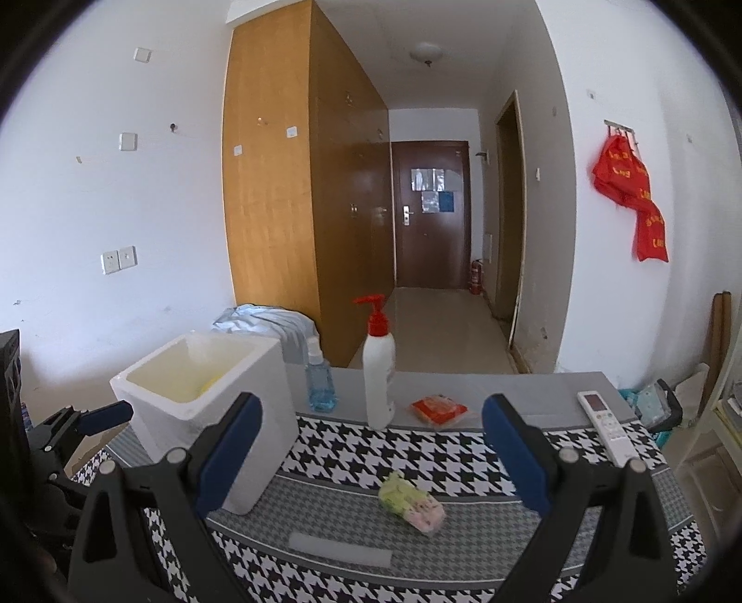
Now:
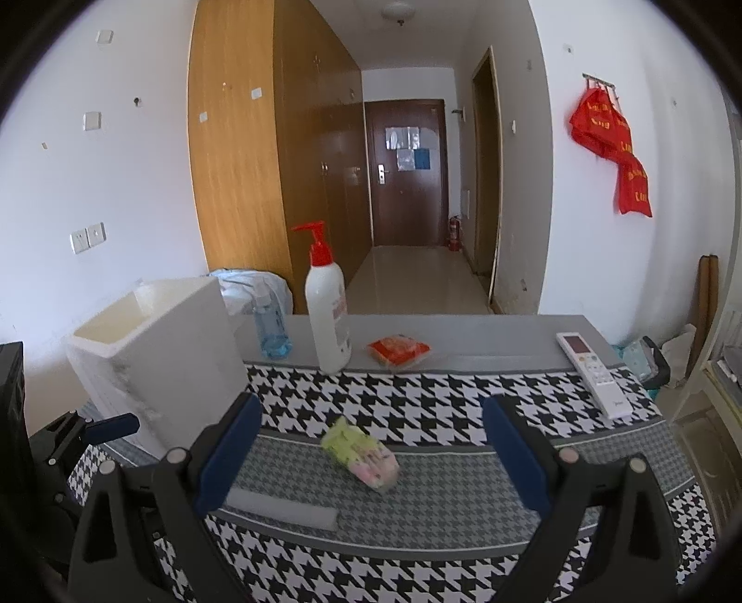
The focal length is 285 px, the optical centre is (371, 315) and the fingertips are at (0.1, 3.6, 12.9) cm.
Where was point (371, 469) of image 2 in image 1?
[423, 517]
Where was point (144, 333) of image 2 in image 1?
[218, 397]
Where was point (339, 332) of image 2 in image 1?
[389, 394]
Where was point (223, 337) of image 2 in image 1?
[281, 394]
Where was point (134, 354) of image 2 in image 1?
[208, 416]
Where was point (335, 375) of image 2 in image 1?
[381, 431]
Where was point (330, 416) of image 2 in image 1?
[380, 470]
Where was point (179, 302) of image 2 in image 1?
[249, 366]
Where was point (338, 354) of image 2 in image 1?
[386, 413]
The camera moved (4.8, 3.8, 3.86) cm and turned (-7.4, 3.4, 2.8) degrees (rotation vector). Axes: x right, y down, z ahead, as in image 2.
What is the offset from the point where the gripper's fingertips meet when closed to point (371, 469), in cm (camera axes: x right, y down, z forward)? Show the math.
Match in image 1: (423, 517)
Lens distortion: too large to triangulate
Depth by eye ~ 22.4 cm
Right of the camera ~ 0.0 cm
Down from the camera ~ 13.5 cm
Offset = (right, down, depth) - fingertips = (0.0, 13.5, 22.4) - (0.1, 3.6, 12.9) = (-0.1, 9.9, 9.5) cm
Is that point where the fingertips would close? no
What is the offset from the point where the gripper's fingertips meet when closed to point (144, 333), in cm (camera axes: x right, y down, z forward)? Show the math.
Match in image 1: (218, 397)
Lens distortion: too large to triangulate
Depth by eye ~ 19.3 cm
Right of the camera ~ -20.1 cm
Down from the camera ~ 1.6 cm
Offset = (right, down, depth) - fingertips = (-20.1, 1.6, 19.3) - (0.1, 3.6, 12.9) = (-20.2, -2.0, 6.4) cm
Is that point where the fingertips would close? no
